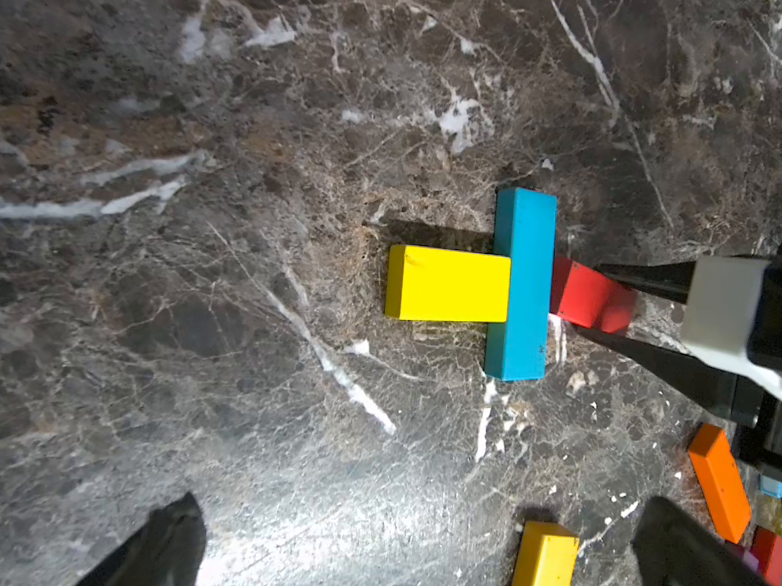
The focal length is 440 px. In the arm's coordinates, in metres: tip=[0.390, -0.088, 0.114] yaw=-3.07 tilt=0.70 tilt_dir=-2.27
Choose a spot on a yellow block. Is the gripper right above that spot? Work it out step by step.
Yellow block: at (445, 285)
Going straight down, the gripper lands at: (288, 403)
Error right in the image ≈ 0.065 m
Error up in the image ≈ 0.043 m
Image right, in the arm's axes = (cos(yaw), sin(yaw)) = (cos(-3.07), sin(-3.07)) = (-0.997, -0.072)
Image up, in the arm's axes = (-sin(yaw), cos(yaw)) = (0.072, -0.997)
Move = error right · image right + error up · image up = 0.065 · (-0.997, -0.072) + 0.043 · (0.072, -0.997) = (-0.062, -0.048) m
Goal = tip + move = (0.390, -0.088) + (-0.062, -0.048) = (0.328, -0.136) m
Distance to move = √((-0.062)² + (-0.048)²) = 0.078 m
Lined up (within 0.02 m)? 0.078 ≥ 0.02, so no
